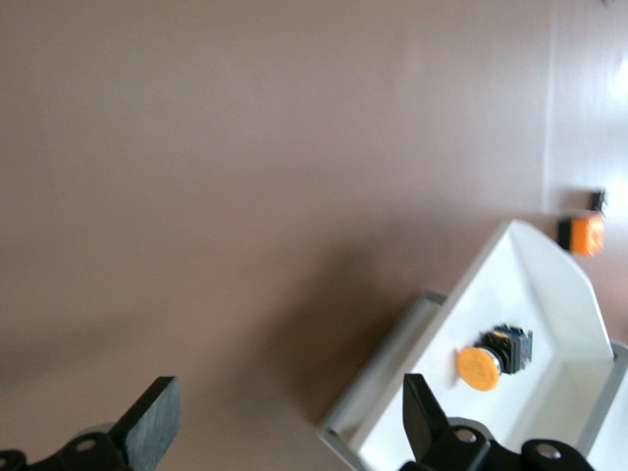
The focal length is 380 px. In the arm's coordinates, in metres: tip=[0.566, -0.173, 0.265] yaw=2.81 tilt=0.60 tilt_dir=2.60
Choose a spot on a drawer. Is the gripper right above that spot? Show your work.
Drawer: pixel (530, 285)
Spot straight below the gripper: (158, 258)
Gap right in the picture ≈ 0.409 m
Gap up in the picture ≈ -0.066 m
Picture right, in the arm's axes = (cos(yaw), sin(yaw)) = (cos(2.81), sin(2.81)) = (-0.946, 0.326)
Picture up, in the arm's axes = (-sin(yaw), cos(yaw)) = (-0.326, -0.946)
Move = gap right · picture right + gap up · picture up = 0.409 · (-0.946, 0.326) + (-0.066) · (-0.326, -0.946) = (-0.365, 0.196) m
Target = tip + move = (0.566, -0.173) + (-0.365, 0.196) = (0.201, 0.023) m
Length of the move = √((-0.365)² + 0.196²) = 0.414 m
Lined up (within 0.02 m)? 0.414 ≥ 0.02, so no
